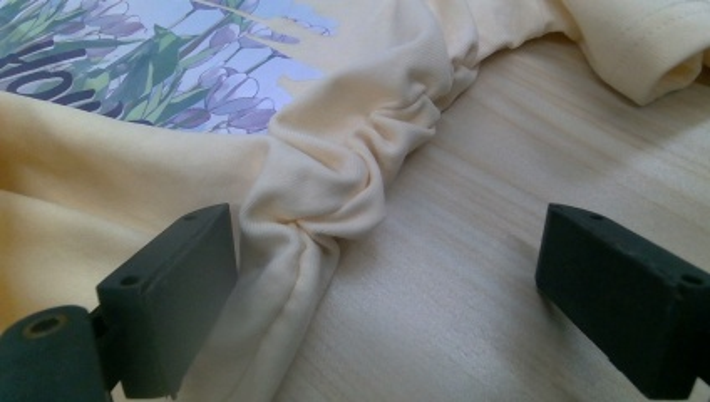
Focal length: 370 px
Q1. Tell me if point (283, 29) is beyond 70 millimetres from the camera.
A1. Yes.

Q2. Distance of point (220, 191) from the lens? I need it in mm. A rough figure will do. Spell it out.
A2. Ninety millimetres.

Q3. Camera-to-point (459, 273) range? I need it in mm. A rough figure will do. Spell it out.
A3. One hundred five millimetres.

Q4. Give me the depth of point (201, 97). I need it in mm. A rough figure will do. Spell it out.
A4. One hundred thirty-seven millimetres.

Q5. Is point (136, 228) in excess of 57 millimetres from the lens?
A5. Yes.

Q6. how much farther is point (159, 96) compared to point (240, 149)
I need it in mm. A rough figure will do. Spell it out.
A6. Fifty millimetres.

